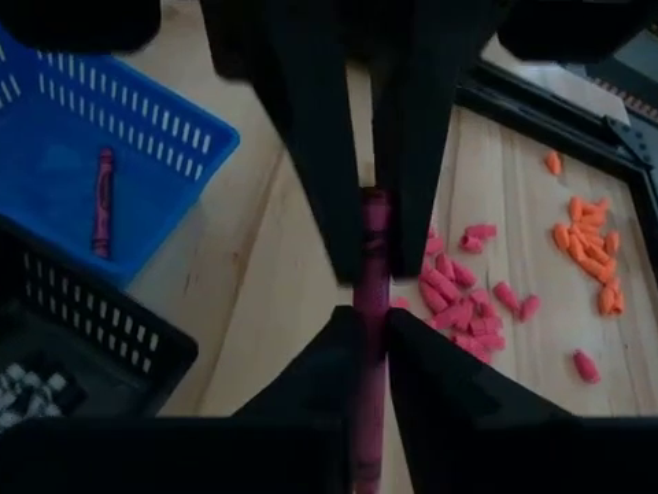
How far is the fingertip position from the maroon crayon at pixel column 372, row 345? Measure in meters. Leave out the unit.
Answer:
0.008
